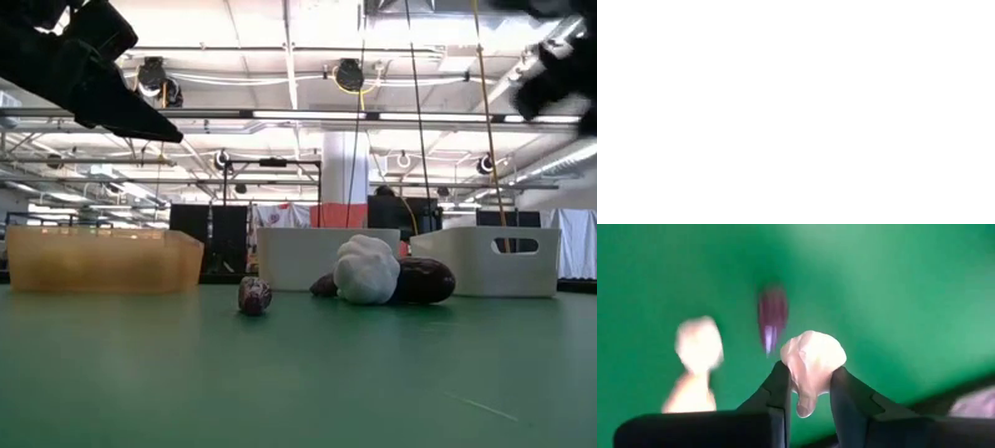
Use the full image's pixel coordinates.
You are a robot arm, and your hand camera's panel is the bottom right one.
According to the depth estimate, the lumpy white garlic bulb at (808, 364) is nine centimetres from the camera.
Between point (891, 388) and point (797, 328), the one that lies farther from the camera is point (891, 388).
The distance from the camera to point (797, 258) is fifteen centimetres.
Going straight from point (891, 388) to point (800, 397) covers seventeen centimetres.
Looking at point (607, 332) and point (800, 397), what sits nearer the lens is point (800, 397).
